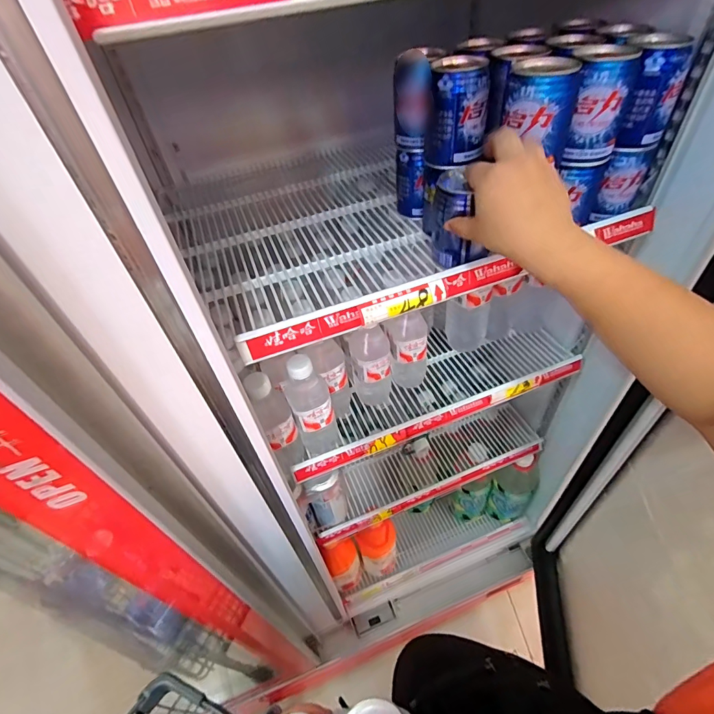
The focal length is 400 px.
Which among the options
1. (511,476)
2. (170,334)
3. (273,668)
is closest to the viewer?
(170,334)

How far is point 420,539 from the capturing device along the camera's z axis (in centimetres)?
103.8

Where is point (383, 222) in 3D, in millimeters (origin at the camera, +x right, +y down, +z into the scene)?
(44, -221, 663)

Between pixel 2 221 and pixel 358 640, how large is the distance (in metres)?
1.063

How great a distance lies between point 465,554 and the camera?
3.306ft

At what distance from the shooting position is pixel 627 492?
2.114ft

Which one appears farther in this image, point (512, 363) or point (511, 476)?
point (511, 476)

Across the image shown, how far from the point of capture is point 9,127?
189 mm

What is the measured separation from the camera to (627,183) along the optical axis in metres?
0.448

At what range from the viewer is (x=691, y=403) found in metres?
0.303

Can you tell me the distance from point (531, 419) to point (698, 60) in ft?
2.102

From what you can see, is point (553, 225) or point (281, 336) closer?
point (553, 225)

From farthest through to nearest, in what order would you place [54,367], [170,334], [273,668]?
[273,668], [170,334], [54,367]

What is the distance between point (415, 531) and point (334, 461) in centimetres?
56.8

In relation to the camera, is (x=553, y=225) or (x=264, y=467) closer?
(x=553, y=225)

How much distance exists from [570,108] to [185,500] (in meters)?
0.521

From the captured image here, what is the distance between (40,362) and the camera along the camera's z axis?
25.1cm

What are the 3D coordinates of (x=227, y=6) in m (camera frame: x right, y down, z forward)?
(-0.073, -0.199, 0.228)

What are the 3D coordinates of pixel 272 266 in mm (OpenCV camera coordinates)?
(-129, -137, 610)

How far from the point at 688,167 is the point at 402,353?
397 millimetres

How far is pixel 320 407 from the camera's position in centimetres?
53.1

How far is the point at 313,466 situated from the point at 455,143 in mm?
446

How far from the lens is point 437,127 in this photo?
0.419m
